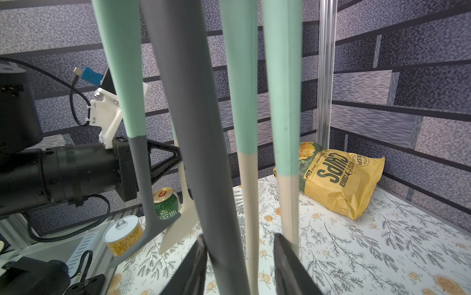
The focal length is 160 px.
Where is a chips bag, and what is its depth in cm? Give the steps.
Location: (339, 176)
Opposite edges: (330, 210), (342, 151)
Size in pixels = √((342 − 330)² + (210 − 151)²) = 60 px
Physical size ≈ 17.2 cm
Distance = focal length × physical size ÷ size in pixels = 160 × 17.2 ÷ 60 = 45.9 cm
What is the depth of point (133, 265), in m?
0.376
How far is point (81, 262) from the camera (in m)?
0.390
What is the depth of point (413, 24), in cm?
35.6
